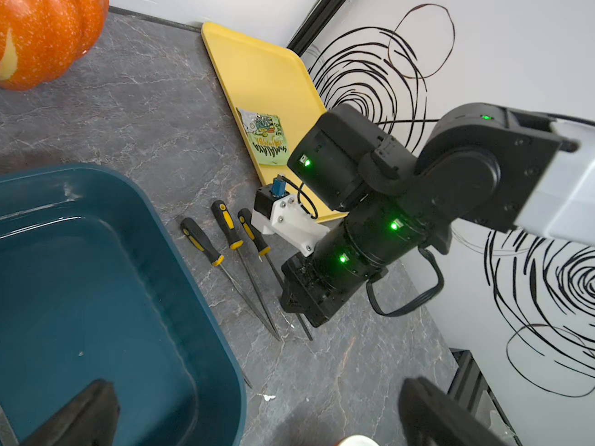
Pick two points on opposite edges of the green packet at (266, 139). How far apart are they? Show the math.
Physical span ≈ 8.8 cm
Edges: (258, 113), (275, 164)
Span in pixels = √((275 - 258)² + (164 - 113)²) = 54 px
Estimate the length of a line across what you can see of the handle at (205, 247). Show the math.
Physical span ≈ 6.2 cm
Edges: (183, 219), (219, 264)
Span in pixels = √((219 - 183)² + (264 - 219)²) = 58 px
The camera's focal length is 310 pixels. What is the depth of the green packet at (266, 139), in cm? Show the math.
Distance from the camera = focal length · physical span / span in pixels = 310 · 8.8 / 54 = 50.5 cm
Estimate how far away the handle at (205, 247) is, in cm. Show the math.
Distance from the camera = focal length · physical span / span in pixels = 310 · 6.2 / 58 = 33.1 cm
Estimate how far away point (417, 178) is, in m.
0.201
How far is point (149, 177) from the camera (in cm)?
35.7
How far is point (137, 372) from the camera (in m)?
0.265
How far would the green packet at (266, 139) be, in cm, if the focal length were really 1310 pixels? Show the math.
Distance from the camera = focal length · physical span / span in pixels = 1310 · 8.8 / 54 = 213.5 cm
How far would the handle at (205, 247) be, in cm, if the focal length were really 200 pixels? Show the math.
Distance from the camera = focal length · physical span / span in pixels = 200 · 6.2 / 58 = 21.4 cm
